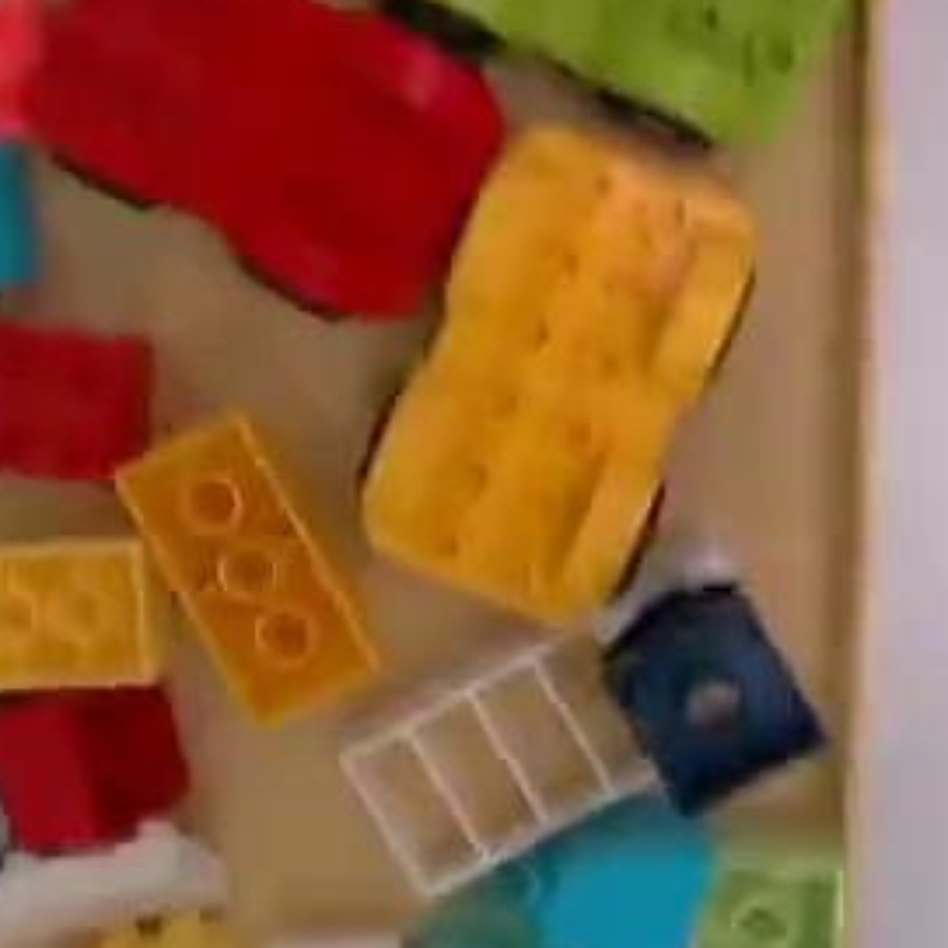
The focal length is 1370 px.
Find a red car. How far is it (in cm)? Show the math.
Position in the image: (250, 106)
Edge pixels: (202, 215), (326, 4)
Size in pixels = √((326 - 202)² + (215 - 4)²) = 245 px
Physical size ≈ 5.1 cm
Depth = focal length × physical size / size in pixels = 1370 × 5.1 / 245 = 28.5 cm
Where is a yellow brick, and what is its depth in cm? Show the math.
Position in the image: (267, 599)
Edge pixels: (172, 438), (325, 697)
Size in pixels = √((325 - 172)² + (697 - 438)²) = 301 px
Physical size ≈ 6.6 cm
Depth = focal length × physical size / size in pixels = 1370 × 6.6 / 301 = 30.0 cm
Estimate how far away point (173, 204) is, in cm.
29.1
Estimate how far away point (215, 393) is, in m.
0.32
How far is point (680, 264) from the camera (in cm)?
27.5
